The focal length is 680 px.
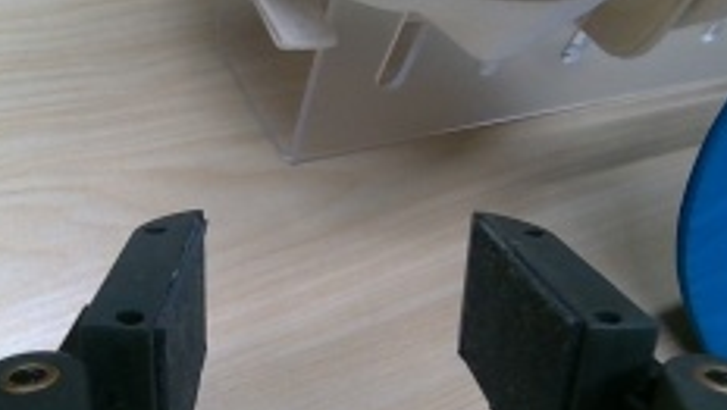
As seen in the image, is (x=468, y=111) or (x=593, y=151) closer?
(x=468, y=111)

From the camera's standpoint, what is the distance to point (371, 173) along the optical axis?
23.0cm

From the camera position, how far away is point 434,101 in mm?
233

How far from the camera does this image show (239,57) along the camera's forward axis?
0.25 m

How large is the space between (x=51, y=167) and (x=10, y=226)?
2.5 centimetres

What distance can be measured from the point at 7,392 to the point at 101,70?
0.596ft

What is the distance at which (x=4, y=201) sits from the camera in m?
0.18

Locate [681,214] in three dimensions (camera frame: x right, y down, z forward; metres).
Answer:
(0.093, 0.003, 0.213)

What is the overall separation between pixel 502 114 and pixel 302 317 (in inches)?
4.76

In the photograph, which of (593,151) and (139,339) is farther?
(593,151)

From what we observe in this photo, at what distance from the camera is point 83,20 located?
0.794 feet

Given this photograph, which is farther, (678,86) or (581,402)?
(678,86)

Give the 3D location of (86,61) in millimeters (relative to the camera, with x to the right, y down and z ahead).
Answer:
(-95, -49, 228)

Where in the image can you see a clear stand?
(440, 107)

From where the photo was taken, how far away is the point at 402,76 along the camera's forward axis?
8.42 inches

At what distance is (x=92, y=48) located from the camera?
233 mm

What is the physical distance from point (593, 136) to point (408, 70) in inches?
3.98

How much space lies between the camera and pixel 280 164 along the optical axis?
22.1 centimetres
